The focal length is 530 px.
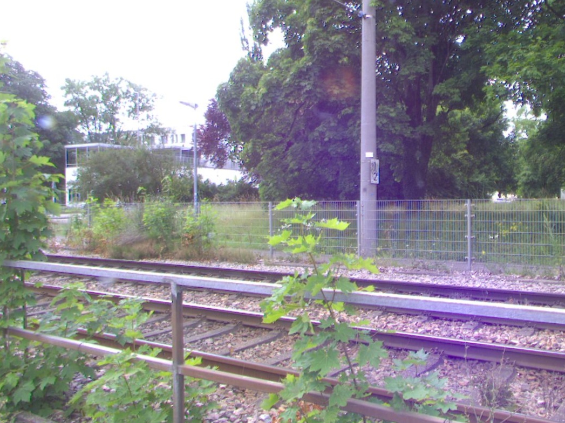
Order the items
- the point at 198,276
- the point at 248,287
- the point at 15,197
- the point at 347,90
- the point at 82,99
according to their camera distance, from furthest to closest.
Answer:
the point at 82,99
the point at 347,90
the point at 198,276
the point at 248,287
the point at 15,197

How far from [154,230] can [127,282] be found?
433cm

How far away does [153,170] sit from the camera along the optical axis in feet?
94.1

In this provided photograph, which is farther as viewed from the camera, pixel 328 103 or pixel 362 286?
pixel 328 103

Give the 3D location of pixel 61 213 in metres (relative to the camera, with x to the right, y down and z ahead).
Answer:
(-1.46, 0.01, 3.90)

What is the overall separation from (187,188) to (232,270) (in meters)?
19.5

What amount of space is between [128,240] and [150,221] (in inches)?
50.6

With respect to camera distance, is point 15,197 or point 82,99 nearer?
point 15,197

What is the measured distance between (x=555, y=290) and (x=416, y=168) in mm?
12767

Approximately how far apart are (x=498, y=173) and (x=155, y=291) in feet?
153

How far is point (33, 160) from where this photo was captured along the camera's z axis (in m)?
4.01

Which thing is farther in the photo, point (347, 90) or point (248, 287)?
point (347, 90)

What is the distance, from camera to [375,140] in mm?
13723

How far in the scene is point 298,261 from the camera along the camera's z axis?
12706 mm

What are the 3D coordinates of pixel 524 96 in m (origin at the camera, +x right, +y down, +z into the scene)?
(5.48, -2.52, 11.29)

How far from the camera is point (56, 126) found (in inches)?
2736

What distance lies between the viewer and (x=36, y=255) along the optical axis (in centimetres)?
388

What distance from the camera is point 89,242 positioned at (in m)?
17.0

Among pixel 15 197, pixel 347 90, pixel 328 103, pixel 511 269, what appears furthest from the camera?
pixel 328 103

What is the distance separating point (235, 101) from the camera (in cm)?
1672

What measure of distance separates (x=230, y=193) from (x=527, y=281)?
26.7 metres

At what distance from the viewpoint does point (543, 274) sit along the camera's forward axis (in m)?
9.06

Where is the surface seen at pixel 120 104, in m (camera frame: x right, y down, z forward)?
(-23.66, -15.39, 83.97)
